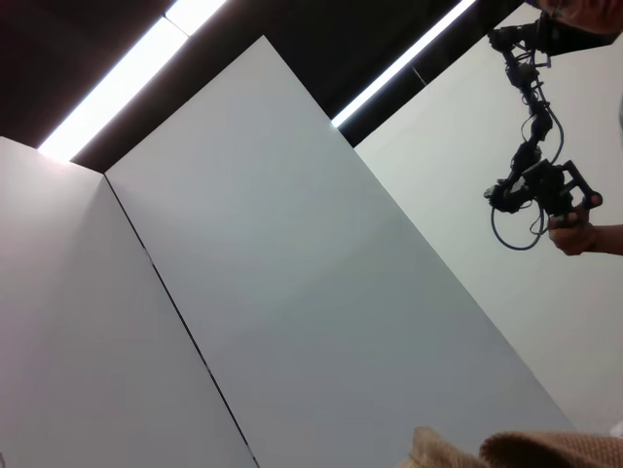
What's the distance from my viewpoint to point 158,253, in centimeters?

Roughly 104.5 cm.

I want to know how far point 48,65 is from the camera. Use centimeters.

Depth: 272.1 cm.

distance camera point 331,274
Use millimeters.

The depth is 935 mm.

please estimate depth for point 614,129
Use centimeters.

About 241.9 cm from the camera.

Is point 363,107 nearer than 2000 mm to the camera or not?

No.

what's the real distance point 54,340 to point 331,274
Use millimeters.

Roughly 408 mm.

